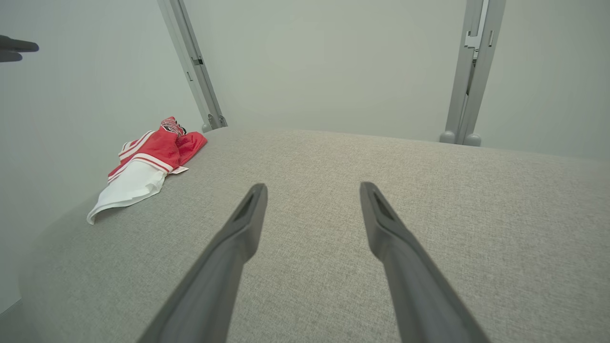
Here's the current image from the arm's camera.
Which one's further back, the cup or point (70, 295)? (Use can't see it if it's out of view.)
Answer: can't see it
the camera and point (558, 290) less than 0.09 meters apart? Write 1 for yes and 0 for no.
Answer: 0
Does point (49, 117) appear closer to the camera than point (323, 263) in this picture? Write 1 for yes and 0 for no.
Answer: 0
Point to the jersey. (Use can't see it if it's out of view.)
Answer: (149, 159)
